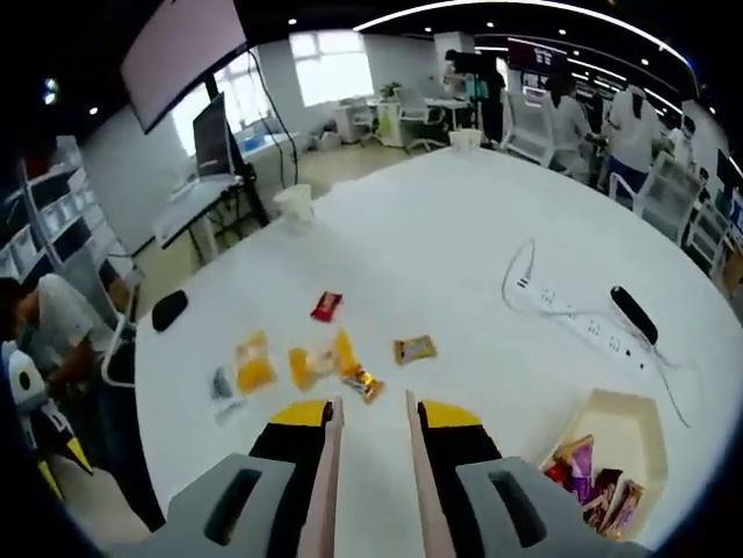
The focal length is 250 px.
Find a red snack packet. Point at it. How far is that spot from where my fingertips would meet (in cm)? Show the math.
Where the fingertips would meet: at (395, 388), depth ≈ 12.8 cm
Red snack packet: at (326, 307), depth ≈ 30.9 cm
Forward = object depth - fingertip depth = 30.9 - 12.8 = 18.1 cm
Right of the fingertips ≈ -7.3 cm
Down from the fingertips ≈ -3.0 cm
Straight-line distance = √(forward² + right² + down²) = √(18.1² + (-7.3)² + (-3.0)²) = 19.7 cm
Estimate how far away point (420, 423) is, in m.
0.09
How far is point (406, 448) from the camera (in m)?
0.19
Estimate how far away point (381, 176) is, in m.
0.62
